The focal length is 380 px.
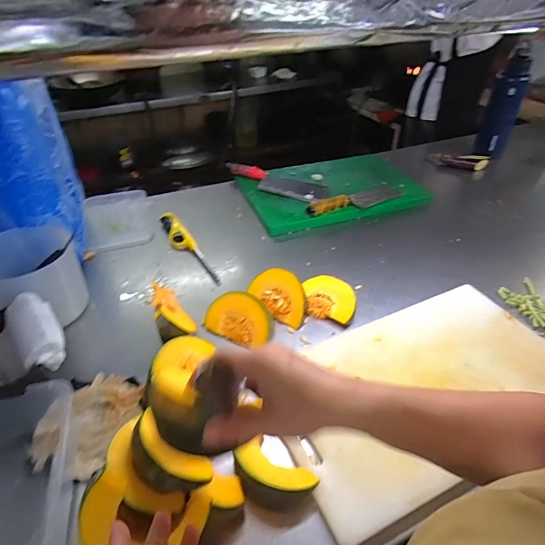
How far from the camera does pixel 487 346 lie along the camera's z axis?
599 millimetres

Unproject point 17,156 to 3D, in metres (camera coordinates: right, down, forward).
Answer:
(-0.408, -0.187, 0.611)

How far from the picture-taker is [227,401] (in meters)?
0.322

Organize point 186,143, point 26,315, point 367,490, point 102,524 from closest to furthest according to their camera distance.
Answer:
1. point 102,524
2. point 367,490
3. point 26,315
4. point 186,143

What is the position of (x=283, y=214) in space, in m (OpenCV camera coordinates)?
(0.026, -0.142, 0.929)

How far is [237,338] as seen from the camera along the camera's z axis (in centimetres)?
62.7

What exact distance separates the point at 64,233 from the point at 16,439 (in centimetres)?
37.8

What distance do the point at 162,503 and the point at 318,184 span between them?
0.845 metres

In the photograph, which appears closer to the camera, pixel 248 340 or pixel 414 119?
pixel 248 340

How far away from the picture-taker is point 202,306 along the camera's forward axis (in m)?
0.734

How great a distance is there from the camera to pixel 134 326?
78.0 centimetres

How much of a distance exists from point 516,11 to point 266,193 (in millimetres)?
764

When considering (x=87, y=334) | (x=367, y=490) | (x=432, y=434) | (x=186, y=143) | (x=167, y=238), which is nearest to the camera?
(x=432, y=434)

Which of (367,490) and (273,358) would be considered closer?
(273,358)

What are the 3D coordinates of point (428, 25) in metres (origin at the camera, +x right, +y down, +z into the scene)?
(0.099, -0.158, 0.244)

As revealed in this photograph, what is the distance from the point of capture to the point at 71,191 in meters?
0.761

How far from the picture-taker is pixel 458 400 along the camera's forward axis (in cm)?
33.2

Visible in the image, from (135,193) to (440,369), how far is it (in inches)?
34.30

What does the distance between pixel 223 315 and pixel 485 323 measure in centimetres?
44.0

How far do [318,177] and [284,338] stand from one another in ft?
1.967

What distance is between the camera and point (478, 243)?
88.3 cm

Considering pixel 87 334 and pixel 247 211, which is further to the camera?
pixel 247 211

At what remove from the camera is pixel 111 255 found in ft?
2.763
